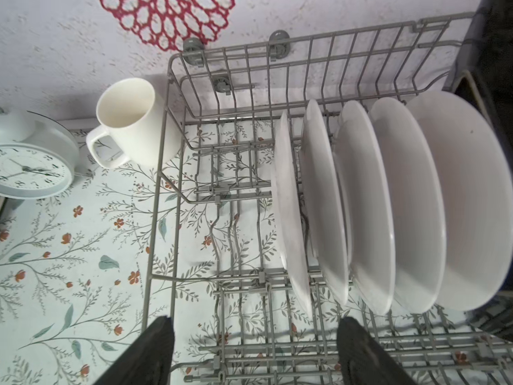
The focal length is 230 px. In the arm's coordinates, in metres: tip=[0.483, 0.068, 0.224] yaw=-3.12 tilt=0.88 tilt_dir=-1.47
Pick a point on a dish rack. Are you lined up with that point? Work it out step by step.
Dish rack: at (232, 87)
Going straight down, the gripper lands at: (273, 317)
Offset right in the picture ~ -0.056 m
Offset up in the picture ~ 0.312 m
Picture right, in the arm's axes = (cos(yaw), sin(yaw)) = (cos(-3.12), sin(-3.12)) = (-1.000, -0.022)
Picture up, in the arm's axes = (-sin(yaw), cos(yaw)) = (0.022, -1.000)
Move = offset right * picture right + offset up * picture up = -0.056 * (-1.000, -0.022) + 0.312 * (0.022, -1.000) = (0.063, -0.311) m
Target = tip + move = (0.483, 0.068) + (0.063, -0.311) = (0.546, -0.243) m
Distance to move = sqrt(0.063**2 + (-0.311)**2) = 0.317 m
Lined up (within 0.02 m)? 0.317 >= 0.02, so no
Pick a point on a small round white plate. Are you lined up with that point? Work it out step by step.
Small round white plate: at (372, 205)
Going straight down, the gripper lands at: (273, 317)
Offset right in the picture ~ 0.073 m
Offset up in the picture ~ 0.067 m
Picture right, in the arm's axes = (cos(yaw), sin(yaw)) = (cos(-3.12), sin(-3.12)) = (-1.000, -0.022)
Picture up, in the arm's axes = (-sin(yaw), cos(yaw)) = (0.022, -1.000)
Move = offset right * picture right + offset up * picture up = 0.073 * (-1.000, -0.022) + 0.067 * (0.022, -1.000) = (-0.072, -0.069) m
Target = tip + move = (0.483, 0.068) + (-0.072, -0.069) = (0.411, -0.001) m
Distance to move = sqrt((-0.072)**2 + (-0.069)**2) = 0.100 m
Lined up (within 0.02 m)? 0.100 >= 0.02, so no
